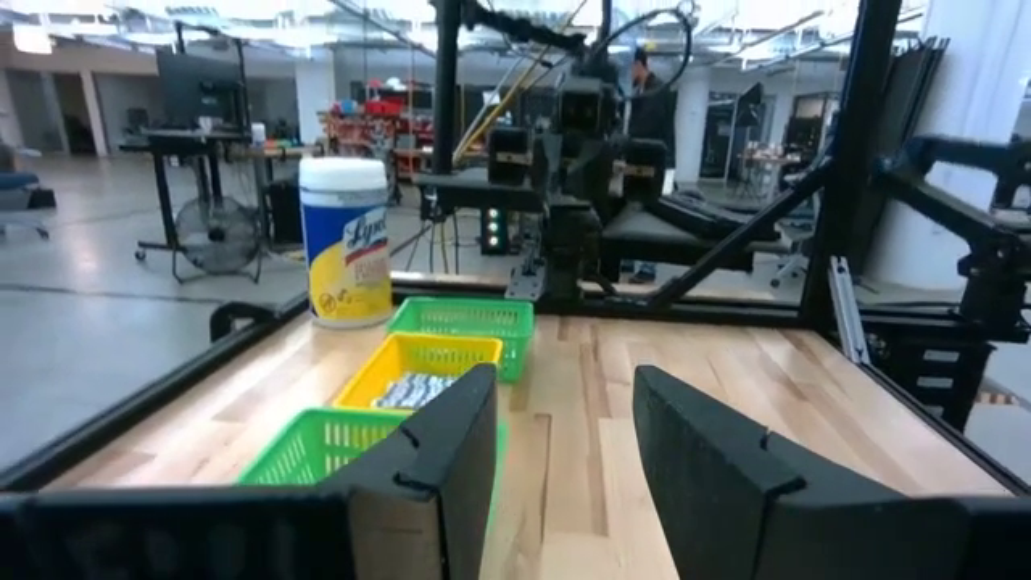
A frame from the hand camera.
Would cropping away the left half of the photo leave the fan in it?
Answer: no
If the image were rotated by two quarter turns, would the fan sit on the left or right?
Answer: right
